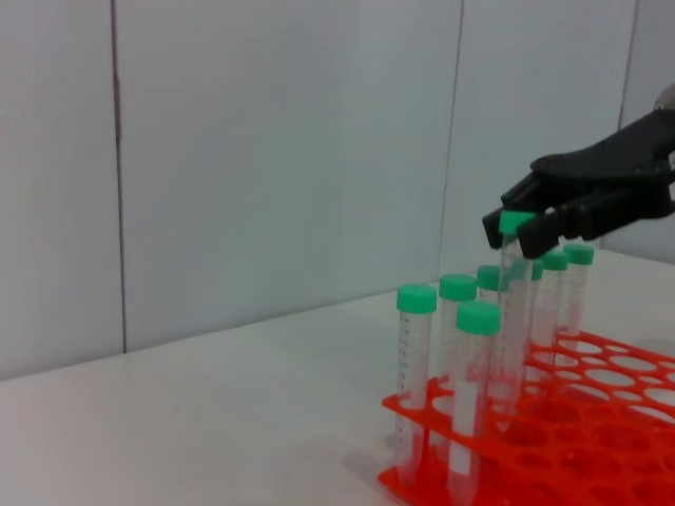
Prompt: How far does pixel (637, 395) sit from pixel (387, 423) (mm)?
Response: Approximately 155 millimetres.

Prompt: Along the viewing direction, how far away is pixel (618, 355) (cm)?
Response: Around 43.8 centimetres.

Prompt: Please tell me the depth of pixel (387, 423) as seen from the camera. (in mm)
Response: I'd say 436 millimetres.

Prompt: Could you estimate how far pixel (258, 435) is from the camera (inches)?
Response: Pixel (258, 435) sits about 16.3 inches away.

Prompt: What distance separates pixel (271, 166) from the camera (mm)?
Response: Around 587 millimetres.

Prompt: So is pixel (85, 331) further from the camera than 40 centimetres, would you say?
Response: yes

